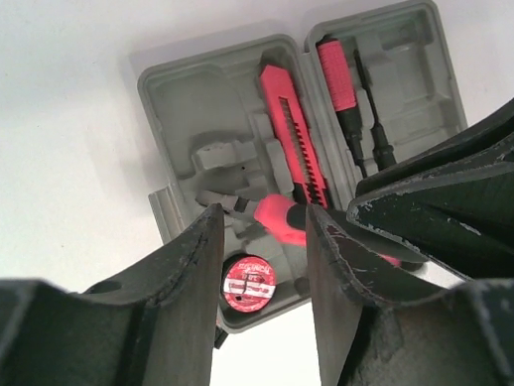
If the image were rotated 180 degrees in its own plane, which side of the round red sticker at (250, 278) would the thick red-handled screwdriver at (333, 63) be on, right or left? left
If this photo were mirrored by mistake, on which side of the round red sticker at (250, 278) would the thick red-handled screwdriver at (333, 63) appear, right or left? left
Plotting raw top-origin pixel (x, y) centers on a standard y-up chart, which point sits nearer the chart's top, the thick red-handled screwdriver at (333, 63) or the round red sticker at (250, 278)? the round red sticker
